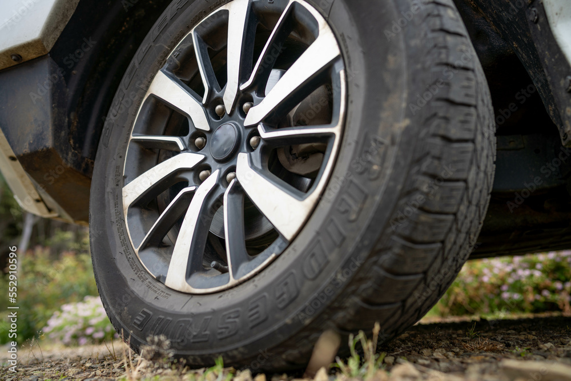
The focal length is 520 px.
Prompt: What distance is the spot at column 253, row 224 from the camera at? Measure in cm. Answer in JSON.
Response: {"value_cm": 99.0}

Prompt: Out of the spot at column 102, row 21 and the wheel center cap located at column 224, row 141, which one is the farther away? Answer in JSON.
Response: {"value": "spot at column 102, row 21"}

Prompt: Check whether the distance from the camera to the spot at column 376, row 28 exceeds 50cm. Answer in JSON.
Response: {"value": true}

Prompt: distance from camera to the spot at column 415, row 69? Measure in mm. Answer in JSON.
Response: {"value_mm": 690}

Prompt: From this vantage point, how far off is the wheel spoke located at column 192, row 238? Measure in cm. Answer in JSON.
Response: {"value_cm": 85.9}

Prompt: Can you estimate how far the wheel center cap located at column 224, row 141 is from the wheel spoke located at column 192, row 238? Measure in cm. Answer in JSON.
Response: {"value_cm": 17.1}

